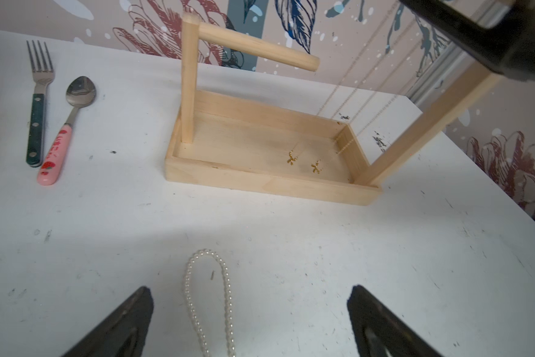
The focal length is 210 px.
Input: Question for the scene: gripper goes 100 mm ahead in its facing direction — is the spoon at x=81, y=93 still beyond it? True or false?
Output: true
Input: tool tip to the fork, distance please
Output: roughly 425 mm
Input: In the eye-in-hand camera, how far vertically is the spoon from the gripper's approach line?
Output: up 58 mm
